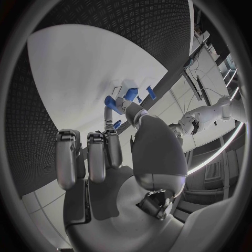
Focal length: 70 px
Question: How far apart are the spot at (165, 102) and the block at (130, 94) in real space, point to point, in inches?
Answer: 55 inches

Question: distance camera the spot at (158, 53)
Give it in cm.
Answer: 13 centimetres

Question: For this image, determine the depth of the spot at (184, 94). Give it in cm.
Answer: 92 centimetres

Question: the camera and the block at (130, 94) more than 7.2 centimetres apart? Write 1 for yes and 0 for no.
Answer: 1

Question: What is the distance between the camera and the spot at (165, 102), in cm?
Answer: 125 centimetres

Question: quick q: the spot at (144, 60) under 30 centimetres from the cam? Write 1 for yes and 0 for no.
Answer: 1

